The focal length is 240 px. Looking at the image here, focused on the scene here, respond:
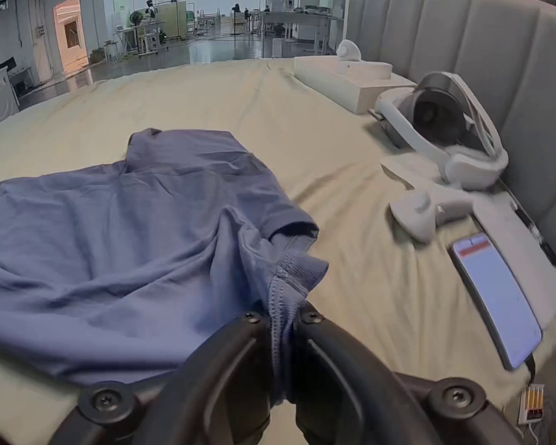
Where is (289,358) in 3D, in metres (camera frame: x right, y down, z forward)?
(0.005, 0.057, 0.090)

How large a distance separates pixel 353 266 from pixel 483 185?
10.10 inches

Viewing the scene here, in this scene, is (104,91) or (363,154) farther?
(104,91)

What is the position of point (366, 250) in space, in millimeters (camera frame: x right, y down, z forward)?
(84, 28, 217)

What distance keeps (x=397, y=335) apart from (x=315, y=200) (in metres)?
0.160

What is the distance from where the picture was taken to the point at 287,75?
0.610m

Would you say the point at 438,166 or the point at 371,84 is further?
the point at 371,84

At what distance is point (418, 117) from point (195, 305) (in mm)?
488

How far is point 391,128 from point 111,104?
2.183 ft

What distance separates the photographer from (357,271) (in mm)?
201

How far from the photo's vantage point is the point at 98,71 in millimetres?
3397

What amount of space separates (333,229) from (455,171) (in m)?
0.204

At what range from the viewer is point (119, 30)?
3835 millimetres

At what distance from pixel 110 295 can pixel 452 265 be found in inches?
12.74

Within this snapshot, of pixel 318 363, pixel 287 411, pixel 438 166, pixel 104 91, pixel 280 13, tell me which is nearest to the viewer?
pixel 318 363

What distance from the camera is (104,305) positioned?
0.508 feet

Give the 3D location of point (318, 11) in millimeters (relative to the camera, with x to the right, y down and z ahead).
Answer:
(551, -2842, 2356)

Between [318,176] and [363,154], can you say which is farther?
[363,154]

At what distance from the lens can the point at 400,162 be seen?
31.5cm

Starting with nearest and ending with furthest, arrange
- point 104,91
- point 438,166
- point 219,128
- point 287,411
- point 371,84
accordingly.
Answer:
point 287,411 → point 438,166 → point 219,128 → point 371,84 → point 104,91

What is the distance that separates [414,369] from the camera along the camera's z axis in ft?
0.463

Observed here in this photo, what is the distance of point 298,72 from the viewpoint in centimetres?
55.7

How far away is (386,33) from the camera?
508mm
